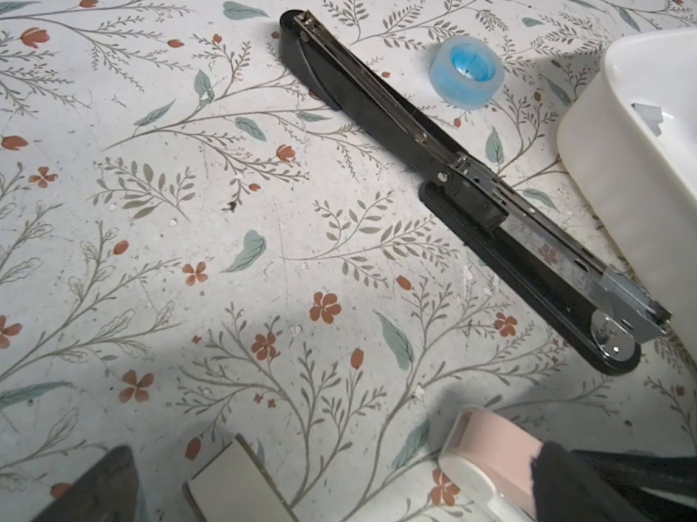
- Would tapping the blue tape roll from the left move it closer to the middle of the image?
- no
- If the camera were level and pointing due north, would the blue tape roll be toward the east or west?
- east
